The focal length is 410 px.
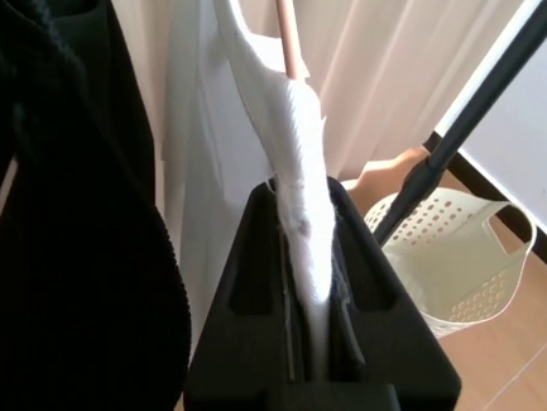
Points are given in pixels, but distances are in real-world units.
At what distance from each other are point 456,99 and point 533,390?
935 mm

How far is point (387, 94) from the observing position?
1079 millimetres

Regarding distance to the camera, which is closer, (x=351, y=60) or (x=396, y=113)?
(x=351, y=60)

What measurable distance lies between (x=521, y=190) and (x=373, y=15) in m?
0.920

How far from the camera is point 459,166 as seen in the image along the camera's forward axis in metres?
1.532

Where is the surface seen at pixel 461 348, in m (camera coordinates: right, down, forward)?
(0.540, 0.411, 1.186)

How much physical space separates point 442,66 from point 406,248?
1.781 feet

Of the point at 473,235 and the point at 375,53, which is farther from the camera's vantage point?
the point at 473,235

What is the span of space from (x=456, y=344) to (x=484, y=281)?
225 mm

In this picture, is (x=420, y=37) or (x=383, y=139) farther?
(x=383, y=139)

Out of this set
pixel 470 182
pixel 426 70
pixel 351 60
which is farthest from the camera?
pixel 470 182

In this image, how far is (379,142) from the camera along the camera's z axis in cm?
132.4

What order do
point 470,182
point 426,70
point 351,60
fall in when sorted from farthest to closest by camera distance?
point 470,182
point 426,70
point 351,60

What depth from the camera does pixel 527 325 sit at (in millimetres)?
1252

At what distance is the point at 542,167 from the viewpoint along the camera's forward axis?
4.182 ft

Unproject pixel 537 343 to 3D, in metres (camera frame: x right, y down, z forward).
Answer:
(0.783, 0.409, 1.225)

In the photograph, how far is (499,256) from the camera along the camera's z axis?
41.94 inches

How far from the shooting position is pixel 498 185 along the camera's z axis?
4.674 ft

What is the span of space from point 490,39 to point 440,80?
0.594ft

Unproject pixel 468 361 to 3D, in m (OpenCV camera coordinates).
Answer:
(0.549, 0.440, 1.167)

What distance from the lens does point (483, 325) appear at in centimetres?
123.4

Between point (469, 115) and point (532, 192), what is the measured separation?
3.812ft

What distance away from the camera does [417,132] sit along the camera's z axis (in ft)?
4.830
